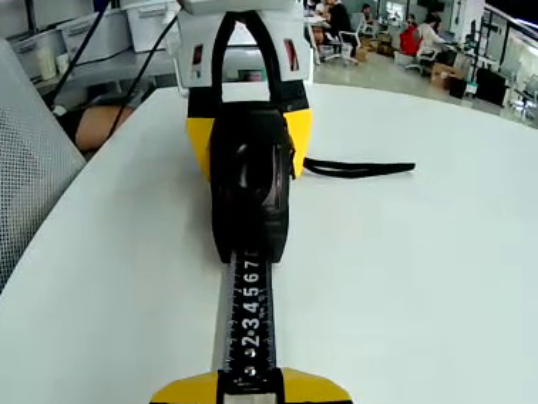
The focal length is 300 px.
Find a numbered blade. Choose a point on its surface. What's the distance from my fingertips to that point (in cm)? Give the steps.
Where the fingertips would meet: pixel (264, 367), depth ≈ 12.5 cm
Numbered blade: pixel (251, 326), depth ≈ 13.6 cm
Forward = object depth - fingertip depth = 13.6 - 12.5 = 1.1 cm
Right of the fingertips ≈ -0.6 cm
Down from the fingertips ≈ -1.7 cm
Total distance = sqrt(forward^2 + right^2 + down^2) = sqrt(1.1^2 + (-0.6)^2 + (-1.7)^2) = 2.1 cm
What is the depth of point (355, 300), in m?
0.172
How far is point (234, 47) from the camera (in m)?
1.019
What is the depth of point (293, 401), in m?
0.078
